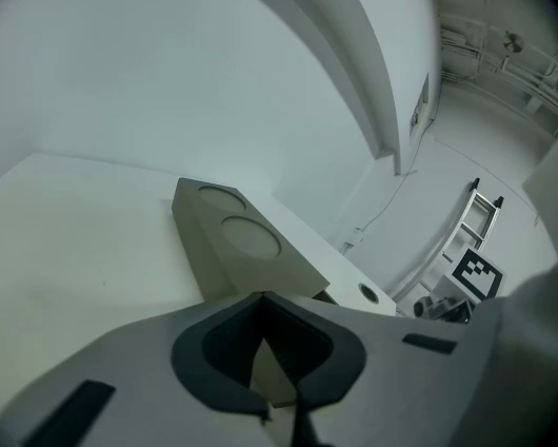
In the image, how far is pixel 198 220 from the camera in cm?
16.7

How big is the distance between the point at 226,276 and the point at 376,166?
5.290 feet

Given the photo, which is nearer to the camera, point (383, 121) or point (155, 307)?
point (155, 307)

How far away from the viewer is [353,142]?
0.90 metres

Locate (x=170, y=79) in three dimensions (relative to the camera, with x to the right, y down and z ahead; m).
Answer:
(-0.245, -0.337, 0.235)

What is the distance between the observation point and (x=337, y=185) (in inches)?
42.29

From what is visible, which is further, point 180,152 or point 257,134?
point 257,134

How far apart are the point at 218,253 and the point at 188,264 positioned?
0.262 feet

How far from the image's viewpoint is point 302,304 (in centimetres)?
8.9

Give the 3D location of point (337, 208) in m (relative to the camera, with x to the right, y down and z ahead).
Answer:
(0.502, -0.128, 1.333)

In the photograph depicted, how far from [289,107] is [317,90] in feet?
0.54

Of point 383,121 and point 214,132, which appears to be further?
point 383,121

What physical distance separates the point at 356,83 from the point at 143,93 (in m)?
0.91

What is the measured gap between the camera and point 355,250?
195.7 cm

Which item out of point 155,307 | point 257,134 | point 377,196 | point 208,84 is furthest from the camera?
point 377,196

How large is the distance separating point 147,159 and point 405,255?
2330 mm

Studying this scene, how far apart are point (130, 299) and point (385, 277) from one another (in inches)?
88.90

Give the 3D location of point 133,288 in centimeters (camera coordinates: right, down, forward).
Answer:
(-14.4, 6.8, 11.6)

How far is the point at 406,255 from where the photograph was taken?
1627mm

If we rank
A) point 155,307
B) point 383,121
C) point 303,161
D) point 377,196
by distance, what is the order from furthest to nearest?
point 377,196 → point 383,121 → point 303,161 → point 155,307

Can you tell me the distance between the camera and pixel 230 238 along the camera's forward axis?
168 mm

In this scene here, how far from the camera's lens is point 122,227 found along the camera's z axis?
15.9cm

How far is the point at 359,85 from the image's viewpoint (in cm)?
63.1
